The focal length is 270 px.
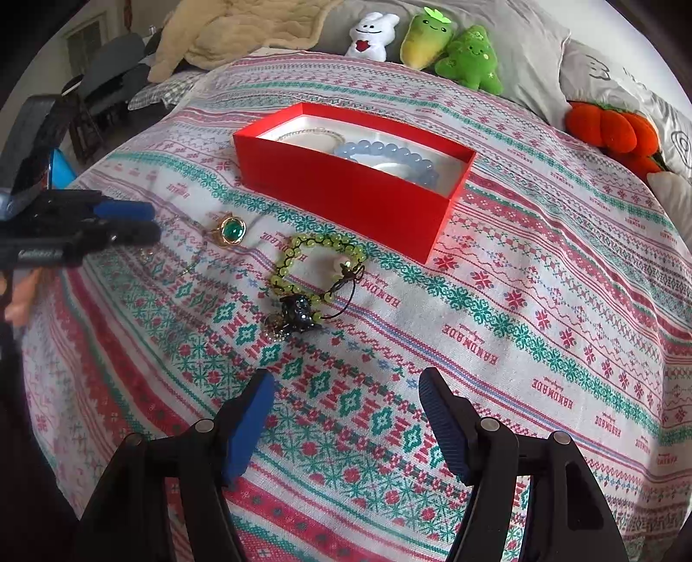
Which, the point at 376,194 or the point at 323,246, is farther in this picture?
the point at 323,246

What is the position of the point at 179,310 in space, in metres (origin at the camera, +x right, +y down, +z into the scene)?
(-0.109, 0.004, 0.149)

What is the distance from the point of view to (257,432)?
8.4cm

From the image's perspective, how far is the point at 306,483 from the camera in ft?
0.31

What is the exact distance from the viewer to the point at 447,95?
30.2 cm

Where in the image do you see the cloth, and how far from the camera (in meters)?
[540, 302], 0.157 meters

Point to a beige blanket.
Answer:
(243, 31)

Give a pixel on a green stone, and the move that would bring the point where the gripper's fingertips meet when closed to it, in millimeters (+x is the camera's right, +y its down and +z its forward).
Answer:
(229, 229), offset (-85, -90, 43)

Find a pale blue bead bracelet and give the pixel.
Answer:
(389, 153)

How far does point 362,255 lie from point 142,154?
1.109ft

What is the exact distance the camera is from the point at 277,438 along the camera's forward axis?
0.10 m

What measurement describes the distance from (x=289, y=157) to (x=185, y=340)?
0.14 meters

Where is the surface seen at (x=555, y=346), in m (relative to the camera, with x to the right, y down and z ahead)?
(0.145, 0.030, 0.143)

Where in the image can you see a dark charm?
[297,313]

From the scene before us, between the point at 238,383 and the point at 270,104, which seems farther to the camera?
the point at 270,104

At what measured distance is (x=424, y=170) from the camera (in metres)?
0.17

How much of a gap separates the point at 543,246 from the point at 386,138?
6.42 inches

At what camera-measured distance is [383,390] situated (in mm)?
129

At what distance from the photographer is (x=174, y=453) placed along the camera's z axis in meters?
0.06

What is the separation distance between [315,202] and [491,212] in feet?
0.51

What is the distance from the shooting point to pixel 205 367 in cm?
12.5

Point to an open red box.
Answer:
(346, 191)

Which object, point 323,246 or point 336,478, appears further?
point 323,246
